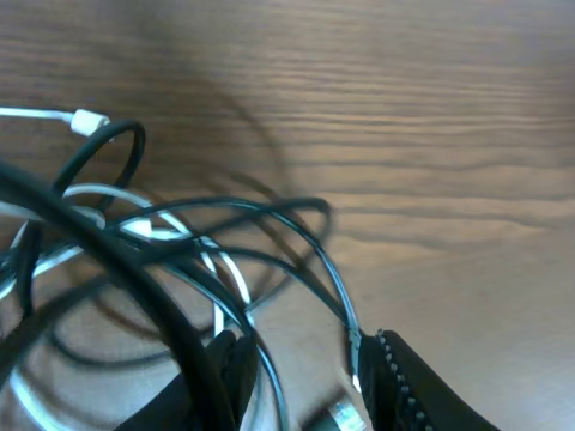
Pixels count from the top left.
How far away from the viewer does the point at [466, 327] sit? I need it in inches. Estimated at 9.6 inches.
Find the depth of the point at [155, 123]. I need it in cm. That's 19.7 centimeters.
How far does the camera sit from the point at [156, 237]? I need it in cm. 19.0 centimeters or so.
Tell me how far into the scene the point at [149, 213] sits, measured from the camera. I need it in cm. The depth is 19.0 centimeters.
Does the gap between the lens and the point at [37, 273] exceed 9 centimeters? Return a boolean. true
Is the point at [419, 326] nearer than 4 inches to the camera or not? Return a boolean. false
